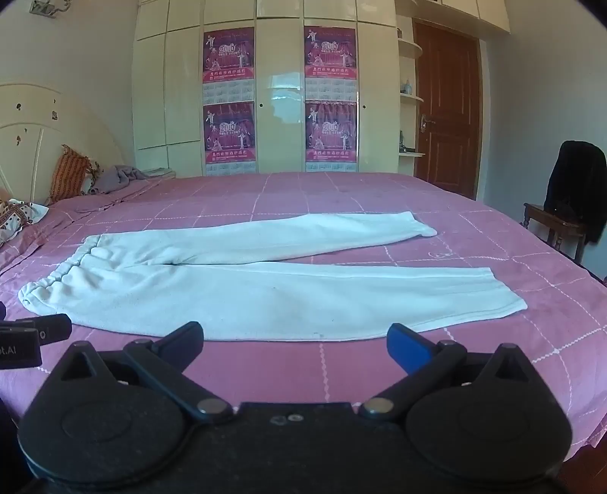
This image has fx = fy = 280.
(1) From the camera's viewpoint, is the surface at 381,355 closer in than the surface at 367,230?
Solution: yes
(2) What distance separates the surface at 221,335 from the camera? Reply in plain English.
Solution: That's 31.3 centimeters.
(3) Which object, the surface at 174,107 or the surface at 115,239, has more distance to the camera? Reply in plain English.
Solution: The surface at 174,107 sits farther back.
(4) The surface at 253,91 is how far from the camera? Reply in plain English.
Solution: 179.4 centimeters.
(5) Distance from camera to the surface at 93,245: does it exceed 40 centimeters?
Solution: yes
